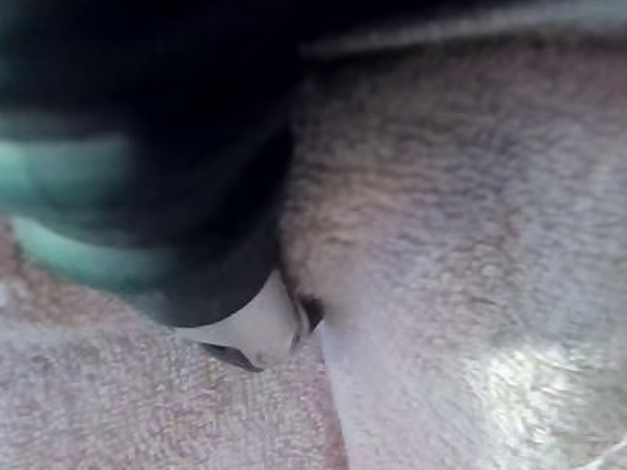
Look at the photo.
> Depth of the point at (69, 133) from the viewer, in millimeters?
46 millimeters
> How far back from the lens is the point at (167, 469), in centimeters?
9.7 centimeters
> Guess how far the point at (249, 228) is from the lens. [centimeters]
7.3 centimeters
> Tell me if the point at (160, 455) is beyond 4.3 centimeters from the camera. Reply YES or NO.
YES
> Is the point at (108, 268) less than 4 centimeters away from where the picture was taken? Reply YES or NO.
NO
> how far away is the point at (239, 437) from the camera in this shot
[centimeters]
10.2 centimeters
